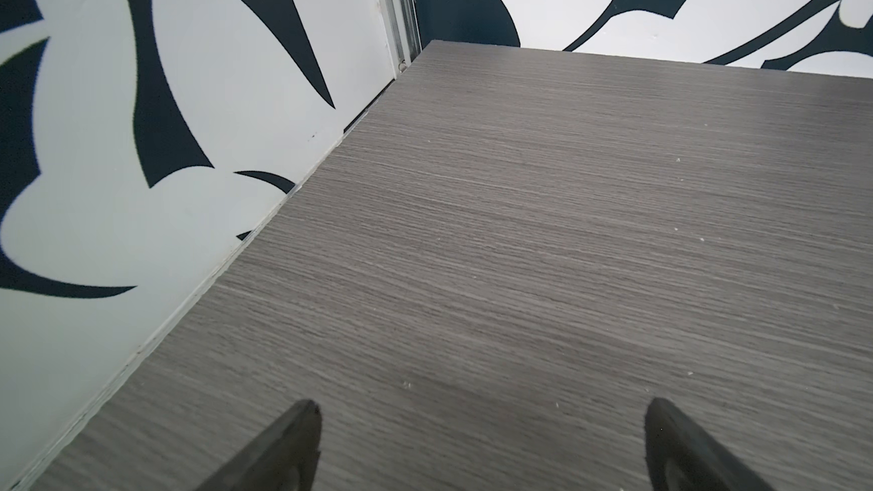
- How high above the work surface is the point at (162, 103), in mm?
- ~67 millimetres
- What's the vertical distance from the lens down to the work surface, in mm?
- ~161 millimetres
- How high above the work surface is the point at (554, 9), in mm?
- ~38 millimetres
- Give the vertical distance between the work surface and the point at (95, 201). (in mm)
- ~42 millimetres
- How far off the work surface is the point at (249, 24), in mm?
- ~84 millimetres
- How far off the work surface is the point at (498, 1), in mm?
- ~43 millimetres
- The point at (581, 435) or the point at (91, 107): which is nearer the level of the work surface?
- the point at (581, 435)
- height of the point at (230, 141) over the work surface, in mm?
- ~25 millimetres
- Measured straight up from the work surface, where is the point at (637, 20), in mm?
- ~30 millimetres
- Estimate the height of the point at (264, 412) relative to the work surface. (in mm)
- ~0 millimetres
